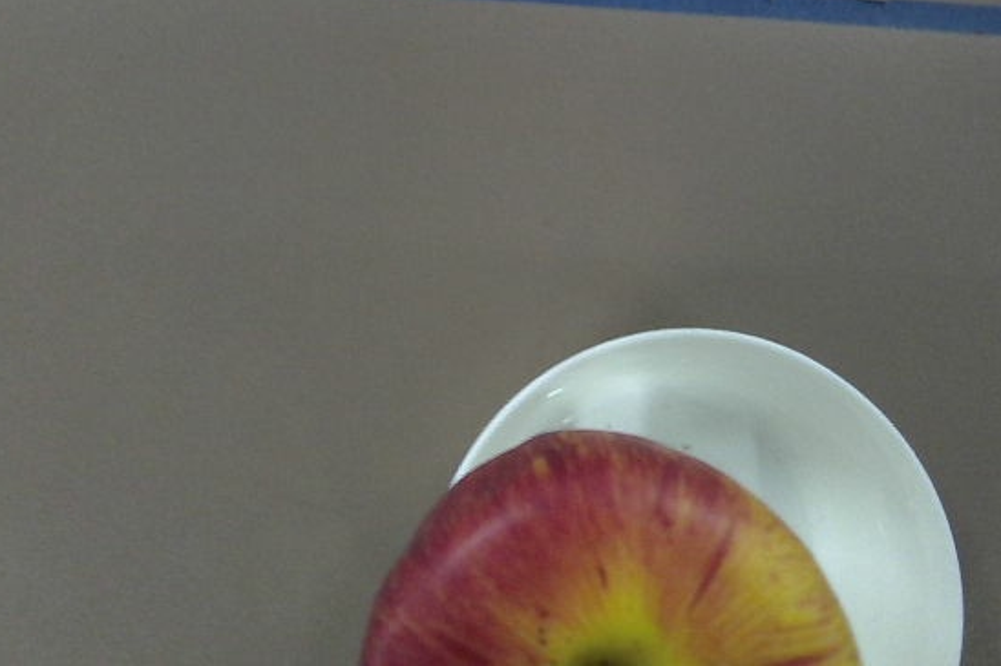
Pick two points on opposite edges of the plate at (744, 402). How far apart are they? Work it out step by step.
Actual size ~ 10.9 cm
Edge pixels: (539, 377), (957, 564)
Size in the image = sqrt((957 - 539)**2 + (564 - 377)**2) = 458 px
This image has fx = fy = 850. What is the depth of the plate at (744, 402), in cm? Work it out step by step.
Distance = focal length * actual size / size in the image = 850 * 10.9 / 458 = 20.2 cm
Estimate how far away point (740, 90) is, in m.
0.255
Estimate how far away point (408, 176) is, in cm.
24.6
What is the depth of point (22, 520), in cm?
22.7
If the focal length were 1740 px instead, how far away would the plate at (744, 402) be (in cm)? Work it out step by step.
Distance = focal length * actual size / size in the image = 1740 * 10.9 / 458 = 41.4 cm
